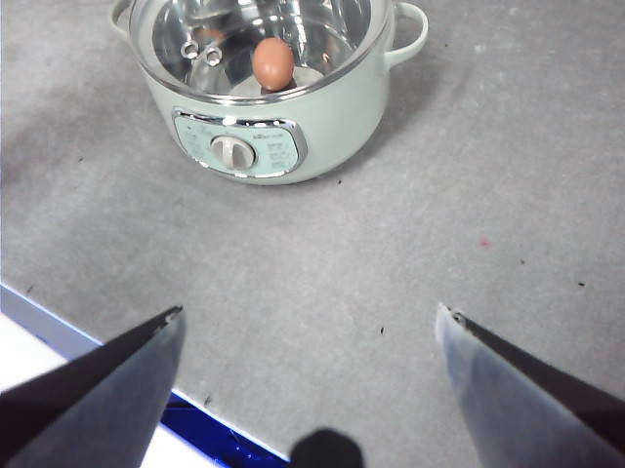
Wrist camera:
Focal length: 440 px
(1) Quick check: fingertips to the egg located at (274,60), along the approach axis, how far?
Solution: Around 353 mm to go.
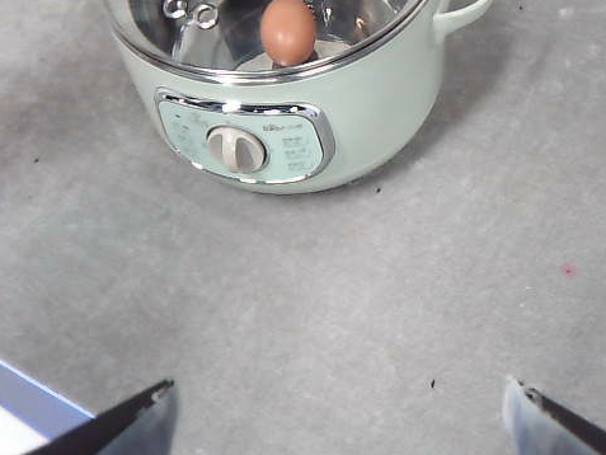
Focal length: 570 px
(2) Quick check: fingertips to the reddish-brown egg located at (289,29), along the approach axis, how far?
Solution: Around 349 mm to go.
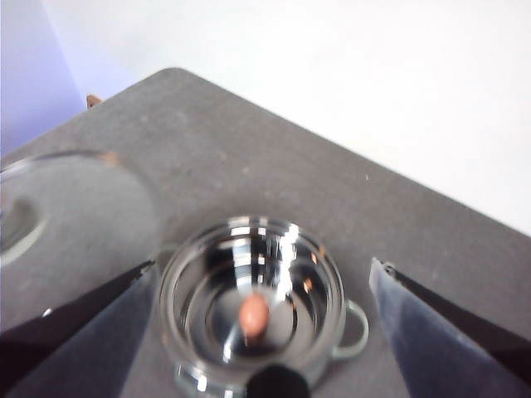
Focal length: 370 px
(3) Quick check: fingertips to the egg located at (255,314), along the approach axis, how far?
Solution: Around 294 mm to go.
